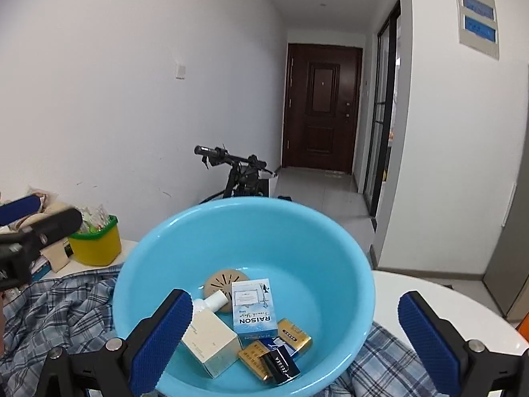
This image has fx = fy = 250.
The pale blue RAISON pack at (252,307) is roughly 6 cm across.
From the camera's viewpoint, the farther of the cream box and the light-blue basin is the light-blue basin.
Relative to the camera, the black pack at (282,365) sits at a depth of 24 cm.
